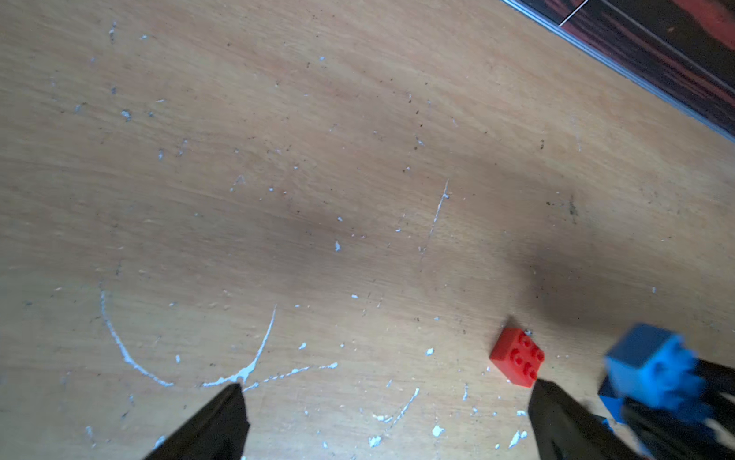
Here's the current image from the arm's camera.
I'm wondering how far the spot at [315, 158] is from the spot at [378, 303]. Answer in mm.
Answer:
122 mm
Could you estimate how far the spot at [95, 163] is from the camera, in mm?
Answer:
200 mm
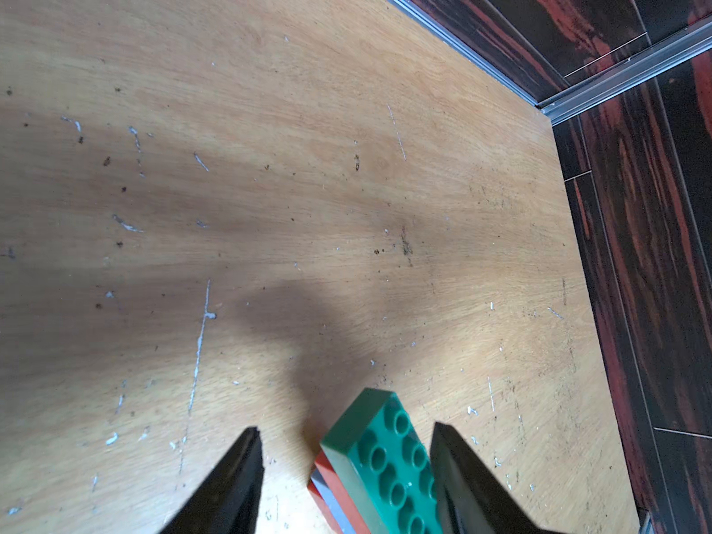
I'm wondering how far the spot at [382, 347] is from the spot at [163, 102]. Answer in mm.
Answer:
200 mm
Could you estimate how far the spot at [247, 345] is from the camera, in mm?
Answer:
163 mm
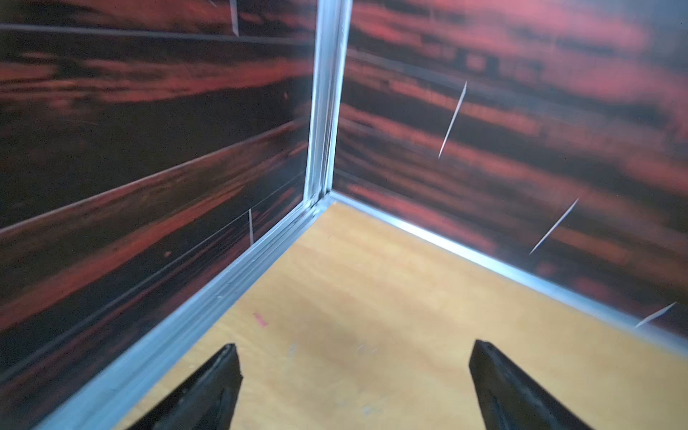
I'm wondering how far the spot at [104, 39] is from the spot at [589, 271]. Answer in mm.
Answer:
692 mm
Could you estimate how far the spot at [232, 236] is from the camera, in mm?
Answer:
390 mm
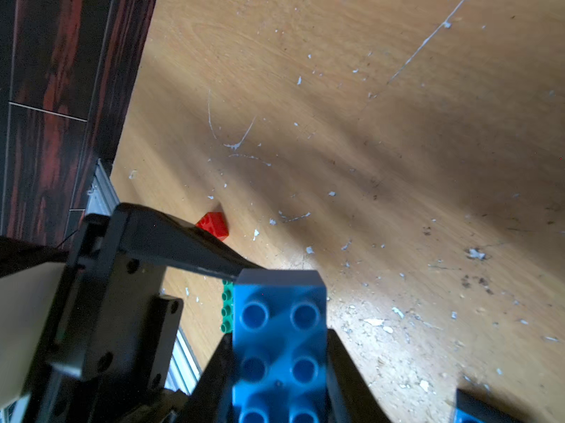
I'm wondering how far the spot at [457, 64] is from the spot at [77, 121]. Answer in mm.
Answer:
614 mm
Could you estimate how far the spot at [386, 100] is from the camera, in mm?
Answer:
180 mm
